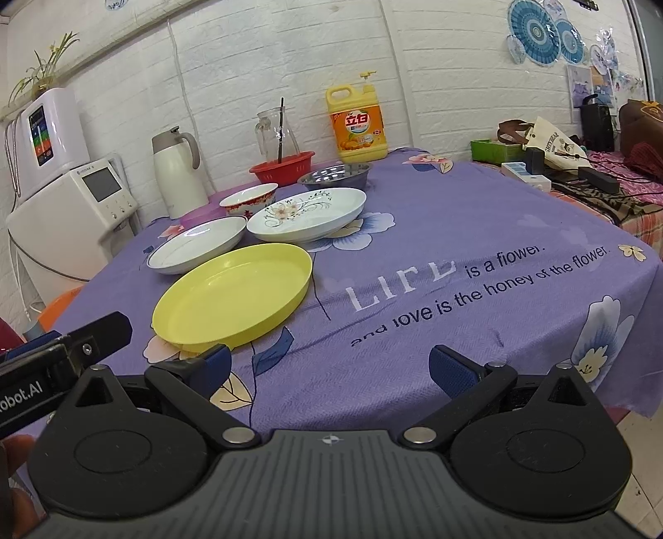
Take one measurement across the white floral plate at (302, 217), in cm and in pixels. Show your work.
True size ≈ 16.9 cm
Edge pixels: (251, 232), (365, 200)
Size in pixels = √((365 − 251)² + (232 − 200)²) = 118 px
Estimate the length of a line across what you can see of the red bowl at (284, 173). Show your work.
True size ≈ 14.4 cm
Edge pixels: (258, 178), (310, 164)
Size in pixels = √((310 − 258)² + (178 − 164)²) = 54 px
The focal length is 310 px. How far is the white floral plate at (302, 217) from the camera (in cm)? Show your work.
Distance = focal length × true size ÷ size in pixels = 310 × 16.9 ÷ 118 = 44.4 cm
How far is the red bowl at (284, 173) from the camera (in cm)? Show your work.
Distance = focal length × true size ÷ size in pixels = 310 × 14.4 ÷ 54 = 82.7 cm
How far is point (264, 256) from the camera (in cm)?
37.4
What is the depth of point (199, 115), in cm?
81.1
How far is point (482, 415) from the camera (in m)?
0.065
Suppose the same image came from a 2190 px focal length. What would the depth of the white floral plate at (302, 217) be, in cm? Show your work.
Distance = focal length × true size ÷ size in pixels = 2190 × 16.9 ÷ 118 = 313.7 cm
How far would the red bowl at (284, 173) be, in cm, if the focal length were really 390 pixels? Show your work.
Distance = focal length × true size ÷ size in pixels = 390 × 14.4 ÷ 54 = 104.0 cm
